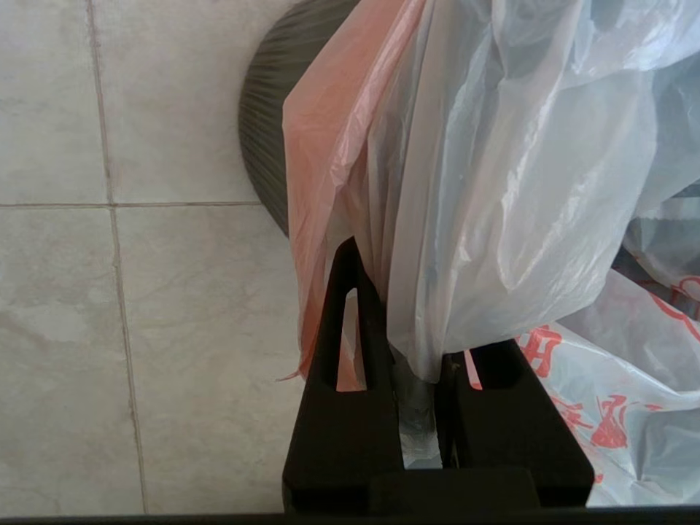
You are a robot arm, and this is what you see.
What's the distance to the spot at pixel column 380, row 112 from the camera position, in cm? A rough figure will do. About 10 cm from the camera.
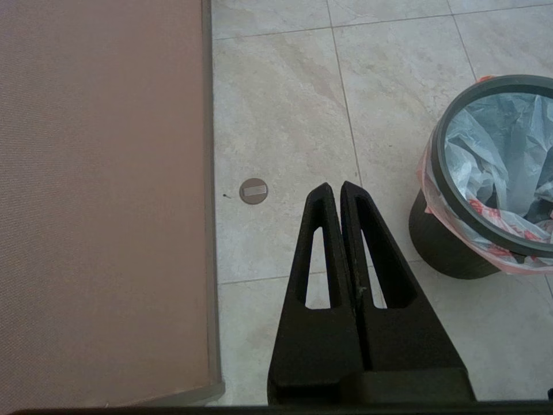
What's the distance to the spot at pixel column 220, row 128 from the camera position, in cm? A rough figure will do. About 85 cm from the camera.
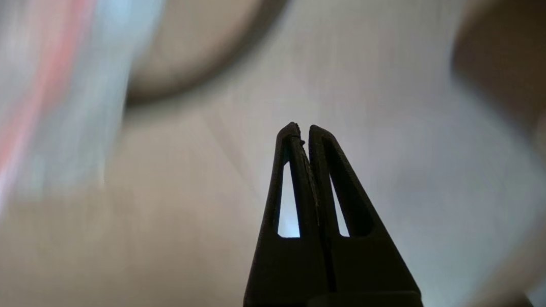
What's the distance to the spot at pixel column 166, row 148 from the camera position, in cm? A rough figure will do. About 28 cm from the camera.
